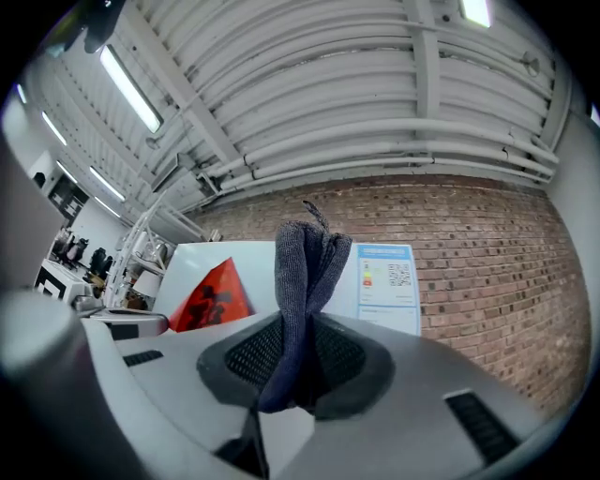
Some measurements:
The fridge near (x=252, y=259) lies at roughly 20.7cm from the camera.
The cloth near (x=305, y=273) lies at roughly 10.6cm from the camera.
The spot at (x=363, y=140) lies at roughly 105.0cm from the camera.
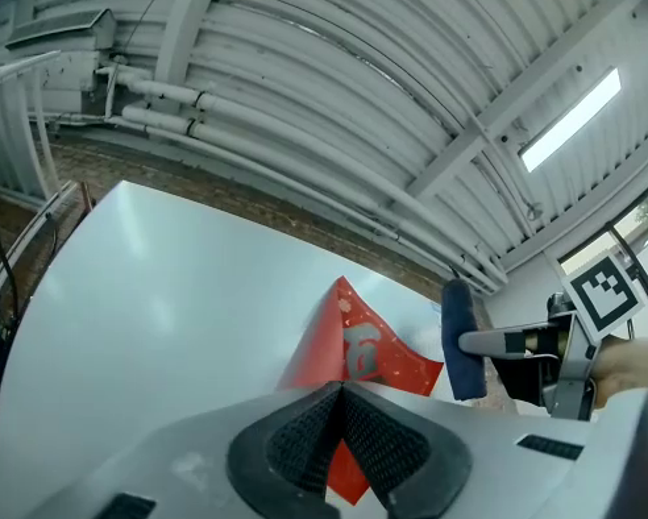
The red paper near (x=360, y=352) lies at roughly 16.3cm from the camera.
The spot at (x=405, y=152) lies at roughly 137.3cm from the camera.
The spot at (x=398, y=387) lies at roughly 15.4cm from the camera.
